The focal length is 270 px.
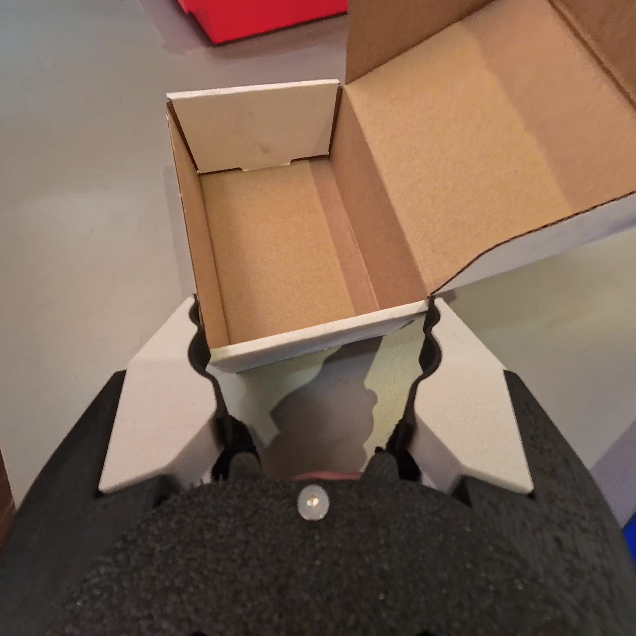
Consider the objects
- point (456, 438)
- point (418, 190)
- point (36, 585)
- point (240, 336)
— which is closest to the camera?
point (36, 585)

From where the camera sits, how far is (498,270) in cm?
11.8

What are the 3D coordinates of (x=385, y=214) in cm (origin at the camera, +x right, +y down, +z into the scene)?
(3.8, -5.9, 15.2)

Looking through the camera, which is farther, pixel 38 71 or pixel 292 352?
pixel 38 71

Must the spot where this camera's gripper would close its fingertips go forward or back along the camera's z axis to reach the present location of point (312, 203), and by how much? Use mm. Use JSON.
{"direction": "forward", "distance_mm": 48}

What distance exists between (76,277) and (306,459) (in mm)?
182

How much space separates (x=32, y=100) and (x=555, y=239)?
351 millimetres

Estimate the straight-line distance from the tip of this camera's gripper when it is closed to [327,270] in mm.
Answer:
39

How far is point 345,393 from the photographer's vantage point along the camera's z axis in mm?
165

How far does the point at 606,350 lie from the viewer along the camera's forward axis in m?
0.191

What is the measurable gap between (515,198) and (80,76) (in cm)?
32.9

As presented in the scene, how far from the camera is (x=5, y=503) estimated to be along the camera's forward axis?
0.439 ft

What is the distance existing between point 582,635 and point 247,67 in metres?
0.350

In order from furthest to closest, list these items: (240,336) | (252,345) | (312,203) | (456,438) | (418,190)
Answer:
(312,203) > (240,336) > (418,190) > (252,345) > (456,438)

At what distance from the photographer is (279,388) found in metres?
0.162

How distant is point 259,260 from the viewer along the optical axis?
18.4 cm

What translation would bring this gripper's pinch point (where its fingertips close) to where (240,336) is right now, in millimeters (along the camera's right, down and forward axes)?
(-48, 27, 15)

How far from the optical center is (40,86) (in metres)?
0.208

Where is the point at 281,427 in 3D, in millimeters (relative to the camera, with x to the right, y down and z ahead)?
(-21, 63, 155)

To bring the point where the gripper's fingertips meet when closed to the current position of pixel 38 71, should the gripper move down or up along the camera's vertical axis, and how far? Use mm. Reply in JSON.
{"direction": "up", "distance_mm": 181}

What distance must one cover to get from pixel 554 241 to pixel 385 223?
0.078 metres

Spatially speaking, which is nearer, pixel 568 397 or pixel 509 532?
pixel 509 532

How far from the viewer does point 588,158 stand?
0.116m

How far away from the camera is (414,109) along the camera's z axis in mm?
148

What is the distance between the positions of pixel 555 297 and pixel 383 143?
0.171m

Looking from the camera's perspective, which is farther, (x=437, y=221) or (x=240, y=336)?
(x=240, y=336)

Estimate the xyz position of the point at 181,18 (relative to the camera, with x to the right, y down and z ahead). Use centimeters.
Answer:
(-12.7, -27.8, 24.8)
